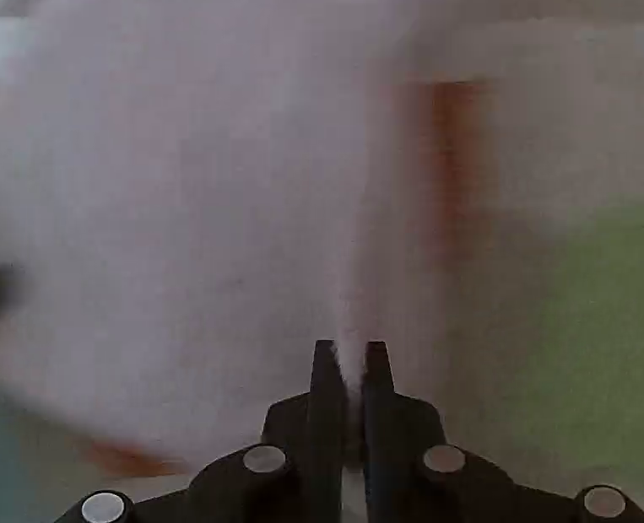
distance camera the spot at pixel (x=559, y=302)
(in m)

Roughly 0.145 meters.

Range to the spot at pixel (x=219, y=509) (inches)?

Roughly 2.8 inches.

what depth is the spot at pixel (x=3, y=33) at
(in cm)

Roughly 35.0 centimeters.

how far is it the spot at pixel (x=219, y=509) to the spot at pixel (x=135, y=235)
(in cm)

Roughly 15.8 centimeters.

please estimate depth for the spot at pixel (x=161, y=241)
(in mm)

Roughly 202 millimeters.

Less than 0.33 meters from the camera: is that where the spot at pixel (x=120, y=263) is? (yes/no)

Yes.

